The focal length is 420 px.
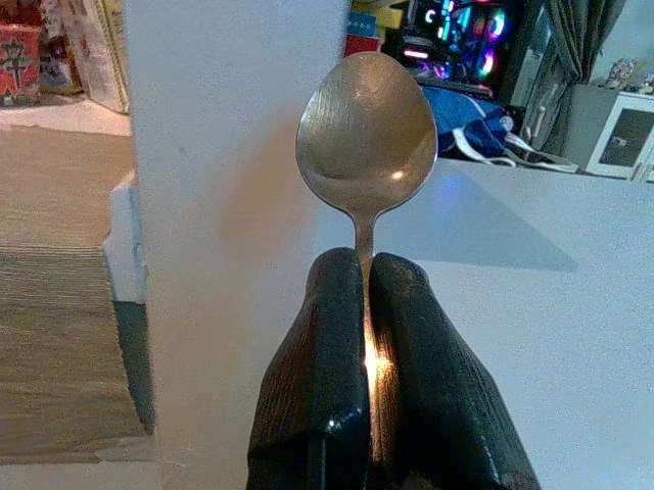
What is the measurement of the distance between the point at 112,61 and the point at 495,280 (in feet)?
1.544

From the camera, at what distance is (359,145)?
5.14 inches

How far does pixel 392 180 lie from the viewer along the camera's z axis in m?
0.126

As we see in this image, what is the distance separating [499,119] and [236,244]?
38.71 inches

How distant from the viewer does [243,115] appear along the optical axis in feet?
0.586

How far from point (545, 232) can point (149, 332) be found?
0.513 metres

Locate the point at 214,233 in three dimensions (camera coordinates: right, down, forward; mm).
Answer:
(-59, -5, 206)

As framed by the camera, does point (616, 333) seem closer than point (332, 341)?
No

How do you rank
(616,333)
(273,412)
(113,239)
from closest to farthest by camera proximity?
(273,412)
(113,239)
(616,333)

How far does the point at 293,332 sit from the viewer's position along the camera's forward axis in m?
0.071

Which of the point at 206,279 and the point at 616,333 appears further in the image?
the point at 616,333

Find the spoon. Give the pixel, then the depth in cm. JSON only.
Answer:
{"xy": [367, 127], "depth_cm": 13.2}

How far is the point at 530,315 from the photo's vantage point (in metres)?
0.356

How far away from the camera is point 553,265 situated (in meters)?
0.459

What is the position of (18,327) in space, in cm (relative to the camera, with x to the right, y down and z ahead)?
(-16.6, 4.4, 21.7)

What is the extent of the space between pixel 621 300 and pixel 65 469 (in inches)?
19.95

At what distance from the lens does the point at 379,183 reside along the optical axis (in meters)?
0.126

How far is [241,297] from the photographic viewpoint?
0.745ft
